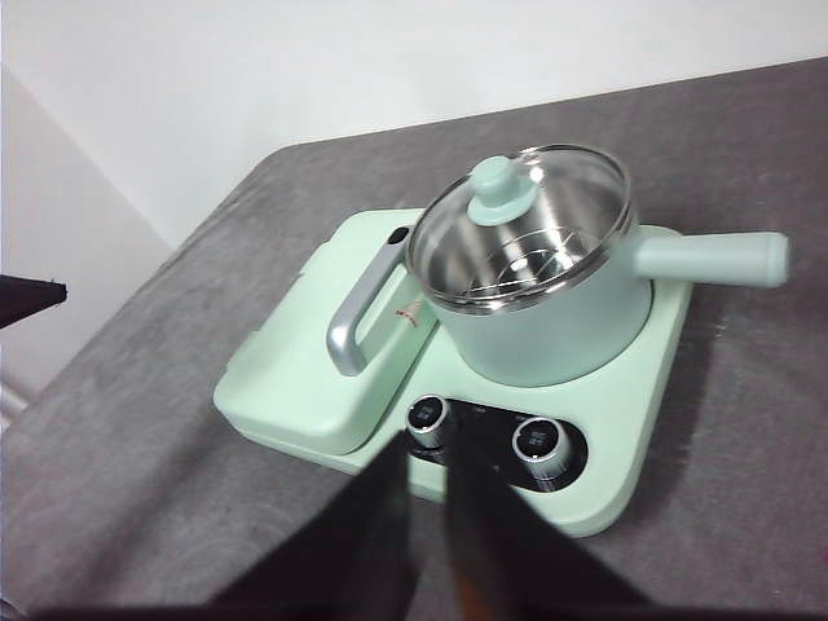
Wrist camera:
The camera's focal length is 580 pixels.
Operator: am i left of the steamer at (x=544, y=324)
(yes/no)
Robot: Yes.
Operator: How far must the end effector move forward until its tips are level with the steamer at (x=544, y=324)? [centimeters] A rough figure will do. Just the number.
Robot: 23
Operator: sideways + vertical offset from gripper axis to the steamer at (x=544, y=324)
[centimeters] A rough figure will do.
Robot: right by 7; down by 7
